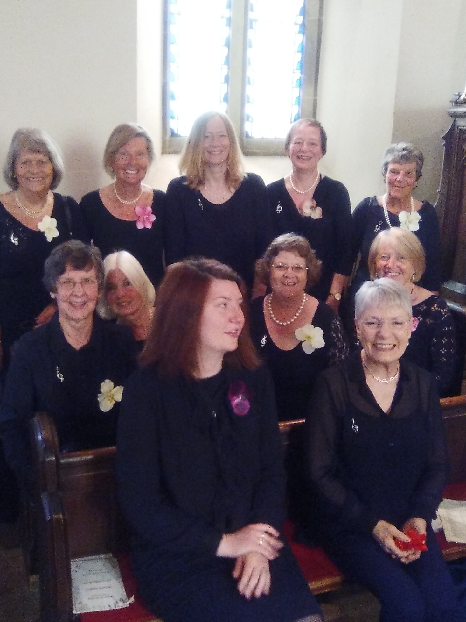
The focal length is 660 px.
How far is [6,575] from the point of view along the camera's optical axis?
2.67 metres

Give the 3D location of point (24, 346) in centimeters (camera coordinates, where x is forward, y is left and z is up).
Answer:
(221, 70, -12)

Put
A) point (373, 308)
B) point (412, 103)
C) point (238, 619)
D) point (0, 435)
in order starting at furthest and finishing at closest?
point (412, 103)
point (0, 435)
point (373, 308)
point (238, 619)

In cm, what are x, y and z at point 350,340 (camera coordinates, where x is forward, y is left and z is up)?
(313, -56, -14)

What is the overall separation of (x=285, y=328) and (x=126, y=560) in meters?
1.00

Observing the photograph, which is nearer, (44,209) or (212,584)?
(212,584)

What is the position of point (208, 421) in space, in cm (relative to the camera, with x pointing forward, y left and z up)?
(189, 7, -32)

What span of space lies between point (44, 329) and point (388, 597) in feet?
4.51

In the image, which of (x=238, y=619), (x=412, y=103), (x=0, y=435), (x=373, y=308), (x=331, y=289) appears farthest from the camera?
(x=412, y=103)

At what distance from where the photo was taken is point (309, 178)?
3159 millimetres

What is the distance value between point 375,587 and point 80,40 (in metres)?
2.79

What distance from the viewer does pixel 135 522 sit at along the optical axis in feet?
6.07

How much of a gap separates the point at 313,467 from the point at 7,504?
5.29 feet

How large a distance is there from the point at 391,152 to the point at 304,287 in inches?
40.4

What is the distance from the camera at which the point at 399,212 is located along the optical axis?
3.15 metres

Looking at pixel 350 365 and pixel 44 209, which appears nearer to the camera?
pixel 350 365

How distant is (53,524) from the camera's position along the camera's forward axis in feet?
5.68

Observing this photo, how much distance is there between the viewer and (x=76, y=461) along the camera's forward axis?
77.3 inches

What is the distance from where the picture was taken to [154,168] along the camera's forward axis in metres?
4.02

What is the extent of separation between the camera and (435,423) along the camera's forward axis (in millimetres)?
2162

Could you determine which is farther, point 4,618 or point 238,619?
point 4,618

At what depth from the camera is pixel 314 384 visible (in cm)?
218

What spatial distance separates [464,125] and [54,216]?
238 cm
